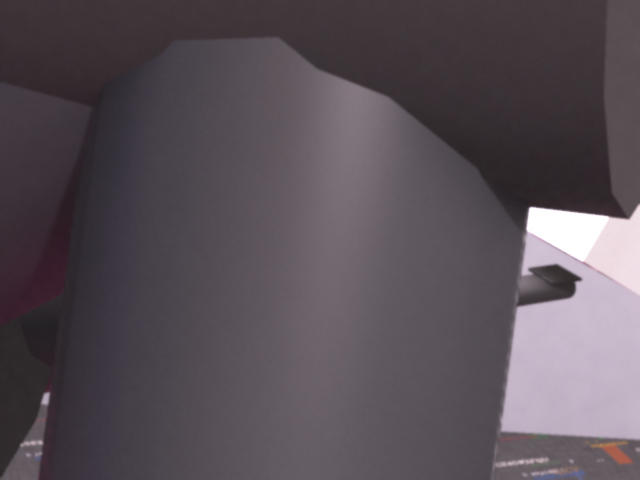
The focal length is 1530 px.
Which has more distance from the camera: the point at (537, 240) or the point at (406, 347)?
the point at (537, 240)
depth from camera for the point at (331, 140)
roughly 0.217 meters
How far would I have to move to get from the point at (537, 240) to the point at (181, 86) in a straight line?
roughly 3.056 meters
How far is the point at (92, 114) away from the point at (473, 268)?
roughly 0.065 meters
